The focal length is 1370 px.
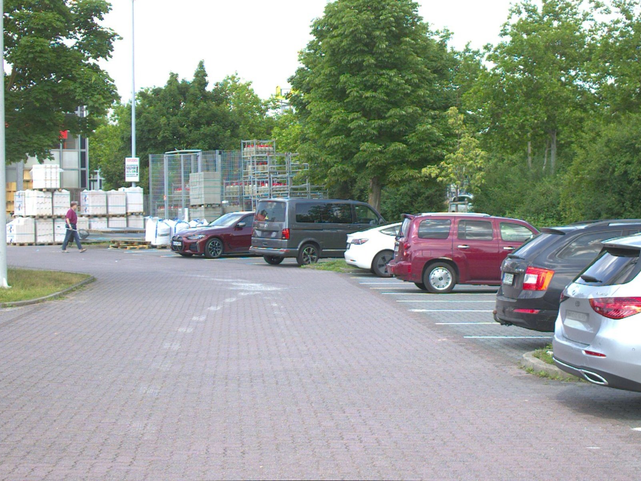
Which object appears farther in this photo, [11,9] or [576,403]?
[11,9]

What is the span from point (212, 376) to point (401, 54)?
3490 centimetres

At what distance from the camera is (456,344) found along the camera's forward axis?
1646 centimetres

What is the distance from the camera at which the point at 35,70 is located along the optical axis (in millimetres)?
30551

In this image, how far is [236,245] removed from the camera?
43.6m

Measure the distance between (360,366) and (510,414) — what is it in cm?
331

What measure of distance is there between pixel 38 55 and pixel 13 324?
30.4 ft

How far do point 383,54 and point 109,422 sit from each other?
37.8m

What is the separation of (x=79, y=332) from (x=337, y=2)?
33247 millimetres

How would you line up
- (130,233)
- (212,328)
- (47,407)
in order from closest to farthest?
(47,407) → (212,328) → (130,233)

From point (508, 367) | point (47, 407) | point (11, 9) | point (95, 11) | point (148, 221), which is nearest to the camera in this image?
point (47, 407)

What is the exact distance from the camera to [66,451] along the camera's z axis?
8.92m

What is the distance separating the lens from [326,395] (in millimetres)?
11772

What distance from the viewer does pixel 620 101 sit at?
193 ft

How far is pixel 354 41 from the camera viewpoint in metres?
48.4

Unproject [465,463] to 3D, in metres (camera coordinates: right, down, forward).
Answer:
(0.91, 1.39, 8.62)

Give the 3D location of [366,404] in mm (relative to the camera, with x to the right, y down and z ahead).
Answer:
(379, 1331, 11234)

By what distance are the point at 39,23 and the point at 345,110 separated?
21.9m

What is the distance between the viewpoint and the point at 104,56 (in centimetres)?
2947

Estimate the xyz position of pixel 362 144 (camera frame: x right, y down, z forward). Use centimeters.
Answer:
(144, -327, 4718)

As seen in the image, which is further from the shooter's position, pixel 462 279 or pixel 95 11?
pixel 95 11

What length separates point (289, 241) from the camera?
39236mm

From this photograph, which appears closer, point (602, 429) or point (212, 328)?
point (602, 429)
